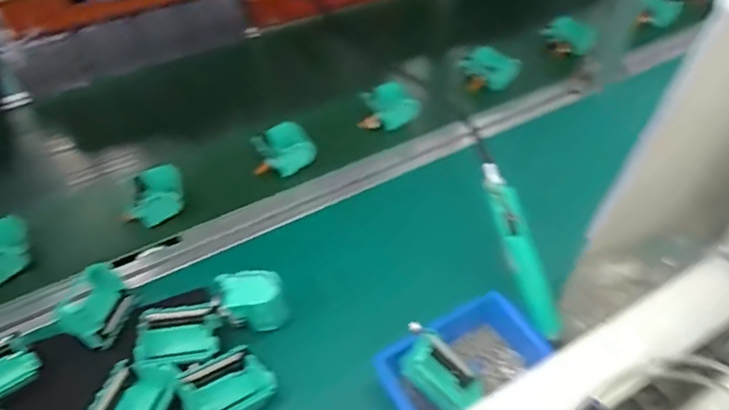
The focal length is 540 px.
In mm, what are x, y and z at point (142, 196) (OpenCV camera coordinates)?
(-281, -11, 714)

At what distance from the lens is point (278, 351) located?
565 mm

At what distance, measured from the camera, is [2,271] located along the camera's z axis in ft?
2.101

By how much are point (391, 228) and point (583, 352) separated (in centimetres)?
31.7

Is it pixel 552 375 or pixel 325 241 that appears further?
pixel 325 241

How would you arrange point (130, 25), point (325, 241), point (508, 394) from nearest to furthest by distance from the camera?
point (508, 394) → point (325, 241) → point (130, 25)

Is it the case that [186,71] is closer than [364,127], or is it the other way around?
[364,127]

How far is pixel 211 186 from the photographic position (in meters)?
0.760

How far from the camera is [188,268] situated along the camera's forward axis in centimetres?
65.1

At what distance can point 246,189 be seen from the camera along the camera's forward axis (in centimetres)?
74.5

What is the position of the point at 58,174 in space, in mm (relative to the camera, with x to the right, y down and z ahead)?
(-439, -43, 817)

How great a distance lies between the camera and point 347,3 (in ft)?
3.662

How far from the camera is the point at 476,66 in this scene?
0.887 m

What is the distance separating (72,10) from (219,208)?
0.436 meters

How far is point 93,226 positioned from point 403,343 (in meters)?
0.441

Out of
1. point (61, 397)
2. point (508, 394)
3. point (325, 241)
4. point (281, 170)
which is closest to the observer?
point (508, 394)

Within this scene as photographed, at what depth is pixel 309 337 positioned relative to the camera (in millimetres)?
581

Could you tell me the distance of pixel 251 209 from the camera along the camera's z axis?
28.18 inches

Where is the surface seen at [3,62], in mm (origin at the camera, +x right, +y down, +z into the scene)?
(-526, -208, 838)

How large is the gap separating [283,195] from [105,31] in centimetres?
45.9

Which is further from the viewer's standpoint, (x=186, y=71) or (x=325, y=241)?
(x=186, y=71)

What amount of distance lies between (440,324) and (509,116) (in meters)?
0.419

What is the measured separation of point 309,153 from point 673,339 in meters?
0.508
